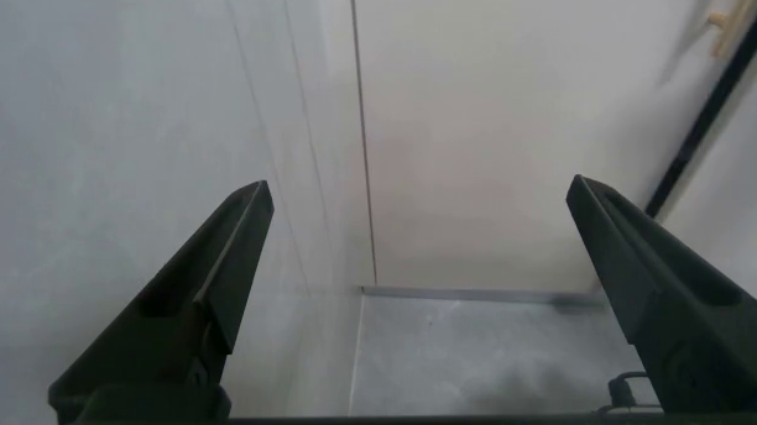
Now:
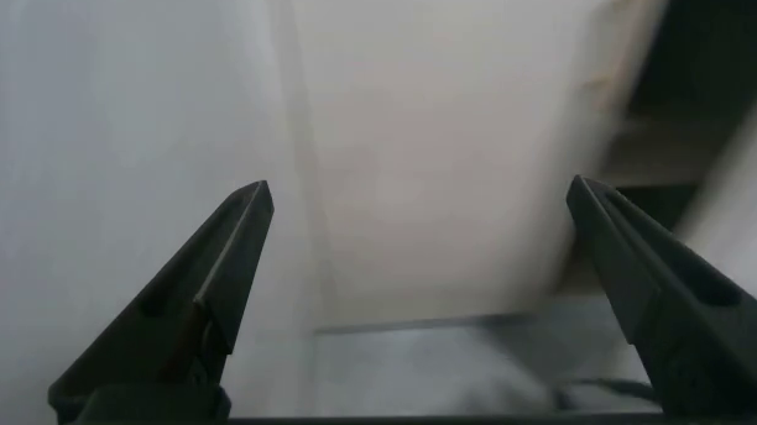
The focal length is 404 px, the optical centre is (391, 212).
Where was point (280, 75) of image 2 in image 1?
[338, 4]
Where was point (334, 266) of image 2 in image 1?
[381, 225]
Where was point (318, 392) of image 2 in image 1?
[355, 353]
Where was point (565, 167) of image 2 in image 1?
[653, 130]
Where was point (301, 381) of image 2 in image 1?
[339, 338]
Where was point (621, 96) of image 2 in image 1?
[738, 44]
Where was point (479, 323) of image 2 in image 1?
[534, 299]
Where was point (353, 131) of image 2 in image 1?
[413, 74]
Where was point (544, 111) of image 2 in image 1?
[637, 60]
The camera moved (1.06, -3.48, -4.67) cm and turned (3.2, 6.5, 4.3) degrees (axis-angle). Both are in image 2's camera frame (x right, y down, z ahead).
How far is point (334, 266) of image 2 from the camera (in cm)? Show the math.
In image 1: (381, 225)
Lens distortion: small
With the camera's turn undone = (381, 225) rotated by (-3.2, -6.5, -4.3) degrees = (337, 250)
Parallax in y = 250 - 266 = -16 px
Pixels from centre = 250 - 212 = 38 px
Depth = (focal length * move down - pixels from centre * move ahead) / parallax = (404 * (-3.48) - 38 * (-4.67)) / (-16) = (-1405.92 - (-177.46)) / (-16) = -1228.46 / (-16) = 76.8 cm
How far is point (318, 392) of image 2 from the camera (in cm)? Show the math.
In image 1: (355, 353)
Lens distortion: small
With the camera's turn undone = (355, 353) rotated by (-3.2, -6.5, -4.3) degrees = (319, 385)
Parallax in y = 385 - 392 = -7 px, too small to triangulate
Depth by eye: about 79.0 cm
